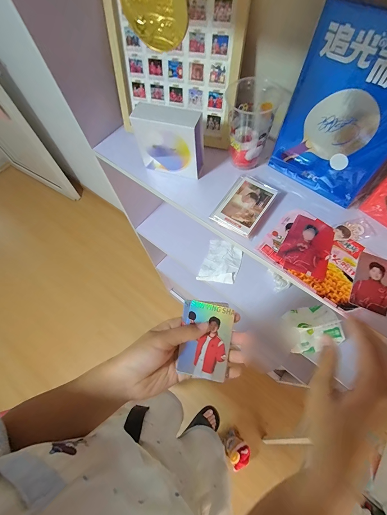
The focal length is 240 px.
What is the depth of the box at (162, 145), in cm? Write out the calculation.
Endpoints: (166, 105), (166, 172)
True size ≈ 11.7 cm
Size in the image = 172 - 105 = 67 px
Distance = focal length × true size / size in the image = 240 × 11.7 / 67 = 41.9 cm
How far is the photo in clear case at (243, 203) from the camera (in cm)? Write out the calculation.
Endpoints: (260, 182), (227, 229)
True size ≈ 9.8 cm
Size in the image = √((260 - 227)² + (229 - 182)²) = 57 px
Distance = focal length × true size / size in the image = 240 × 9.8 / 57 = 41.3 cm
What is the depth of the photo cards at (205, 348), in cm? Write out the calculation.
Endpoints: (211, 302), (199, 378)
True size ≈ 10.0 cm
Size in the image = √((211 - 199)² + (378 - 302)²) = 77 px
Distance = focal length × true size / size in the image = 240 × 10.0 / 77 = 31.2 cm
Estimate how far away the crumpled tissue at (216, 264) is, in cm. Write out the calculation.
Endpoints: (223, 240), (208, 281)
True size ≈ 13.5 cm
Size in the image = √((223 - 208)² + (281 - 240)²) = 44 px
Distance = focal length × true size / size in the image = 240 × 13.5 / 44 = 73.6 cm
